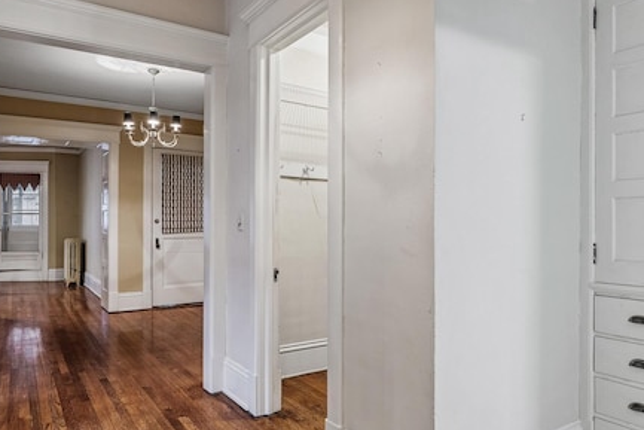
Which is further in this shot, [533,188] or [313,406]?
[313,406]

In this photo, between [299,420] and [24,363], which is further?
[24,363]

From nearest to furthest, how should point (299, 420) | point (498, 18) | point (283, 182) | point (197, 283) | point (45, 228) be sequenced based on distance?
point (498, 18) → point (299, 420) → point (283, 182) → point (197, 283) → point (45, 228)

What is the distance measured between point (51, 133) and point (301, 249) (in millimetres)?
3966

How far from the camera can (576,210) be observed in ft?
7.57

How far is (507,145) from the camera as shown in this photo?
201 cm

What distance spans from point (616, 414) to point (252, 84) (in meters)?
2.68

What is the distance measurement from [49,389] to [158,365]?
82 centimetres

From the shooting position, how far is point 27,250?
981 cm

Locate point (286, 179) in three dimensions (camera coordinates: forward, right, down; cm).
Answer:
(381, -28, -28)

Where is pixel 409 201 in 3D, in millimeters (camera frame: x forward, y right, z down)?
(1865, 345, -51)

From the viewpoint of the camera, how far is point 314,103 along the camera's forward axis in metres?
3.94

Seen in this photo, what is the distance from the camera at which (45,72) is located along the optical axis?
513cm

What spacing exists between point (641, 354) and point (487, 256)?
91cm

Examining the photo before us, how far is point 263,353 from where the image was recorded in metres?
2.98

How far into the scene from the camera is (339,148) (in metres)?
2.26

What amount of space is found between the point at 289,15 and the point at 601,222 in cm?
195

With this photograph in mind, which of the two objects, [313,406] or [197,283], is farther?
[197,283]

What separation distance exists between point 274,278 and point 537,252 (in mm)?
1573

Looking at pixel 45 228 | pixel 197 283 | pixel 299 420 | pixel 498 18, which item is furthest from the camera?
pixel 45 228

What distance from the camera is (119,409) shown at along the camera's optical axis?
10.1ft

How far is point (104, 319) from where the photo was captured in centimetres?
595

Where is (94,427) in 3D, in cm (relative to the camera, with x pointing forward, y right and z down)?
(281, -133, 125)
